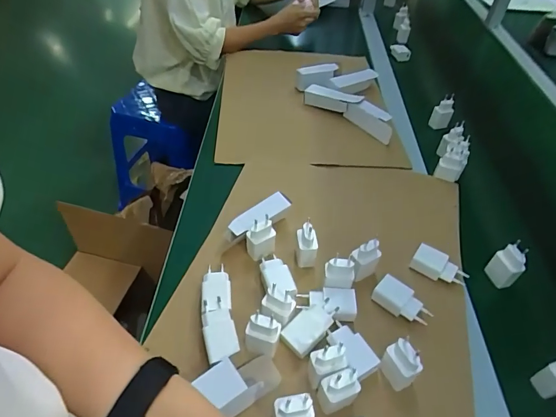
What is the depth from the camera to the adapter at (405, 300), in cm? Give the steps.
Opposite edges: (374, 287), (427, 324)
Actual size across the line of sight ≈ 8.9 cm
Apparent size = √((427 − 374)² + (324 − 287)²) = 65 px
Focal length ≈ 390 px
Distance from the camera = focal length × actual size ÷ apparent size = 390 × 8.9 ÷ 65 = 53.4 cm
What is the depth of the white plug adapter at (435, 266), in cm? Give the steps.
Opposite edges: (412, 257), (464, 284)
Actual size across the line of sight ≈ 8.8 cm
Apparent size = √((464 − 412)² + (284 − 257)²) = 59 px
Distance from the camera = focal length × actual size ÷ apparent size = 390 × 8.8 ÷ 59 = 58.2 cm
